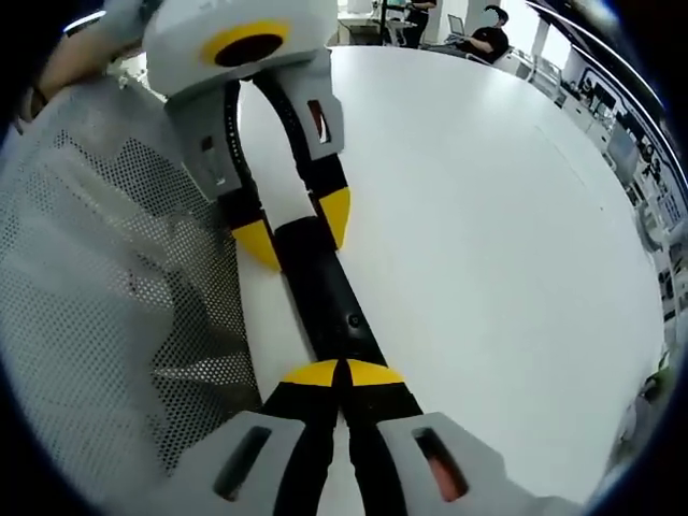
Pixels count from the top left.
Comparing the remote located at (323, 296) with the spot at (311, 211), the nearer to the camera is the remote located at (323, 296).
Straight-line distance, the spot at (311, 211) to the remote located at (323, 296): 8 cm.
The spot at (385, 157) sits 22 cm from the camera.
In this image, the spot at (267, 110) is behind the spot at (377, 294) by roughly 11 cm.
